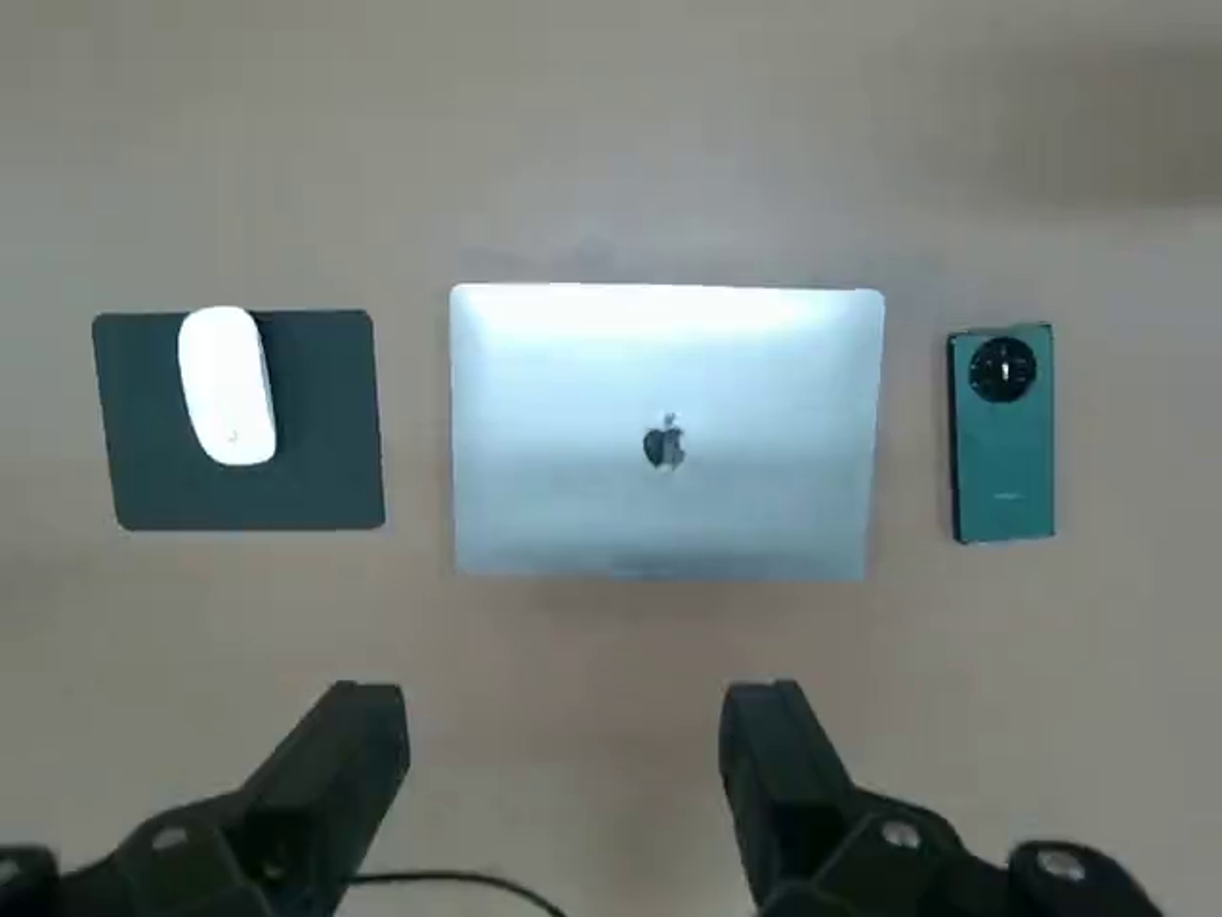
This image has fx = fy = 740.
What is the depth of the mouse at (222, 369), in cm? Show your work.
Real size ≈ 11.1 cm
Edge pixels: (211, 308), (240, 464)
Size in the image = √((240 − 211)² + (464 − 308)²) = 159 px
Distance from the camera = focal length × real size / size in the image = 740 × 11.1 / 159 = 51.7 cm
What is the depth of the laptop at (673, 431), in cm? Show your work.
Real size ≈ 30.6 cm
Edge pixels: (451, 429), (875, 434)
Size in the image = √((875 − 451)² + (434 − 429)²) = 424 px
Distance from the camera = focal length × real size / size in the image = 740 × 30.6 / 424 = 53.4 cm
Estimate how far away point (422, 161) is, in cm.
51.0
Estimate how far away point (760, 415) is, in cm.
53.0
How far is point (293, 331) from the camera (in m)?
0.531
